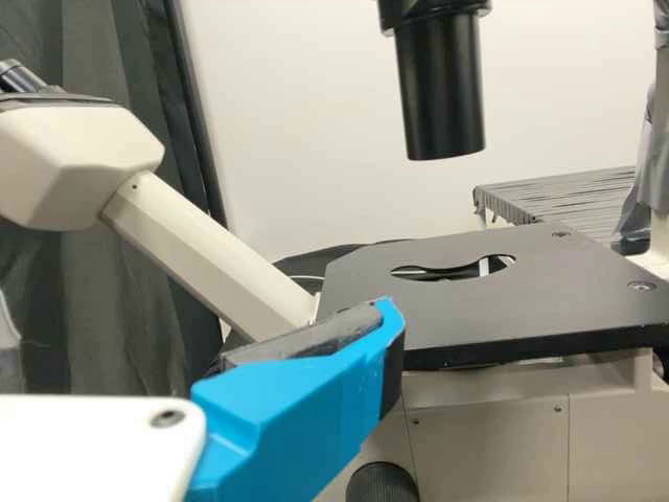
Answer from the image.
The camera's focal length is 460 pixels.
Query: What's the distance to point (604,387) from the camera position? [inches]
Result: 10.1 in
Query: Where in the image do you see the stage, and how far from the camera (in inches)? Don't guess: give "none" if it isn't shown.
Result: (491,293), 10.3 in
Query: Depth estimate for point (515,138), please. [inches]
Result: 34.1 in
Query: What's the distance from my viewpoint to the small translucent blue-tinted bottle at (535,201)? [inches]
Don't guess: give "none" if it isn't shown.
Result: none
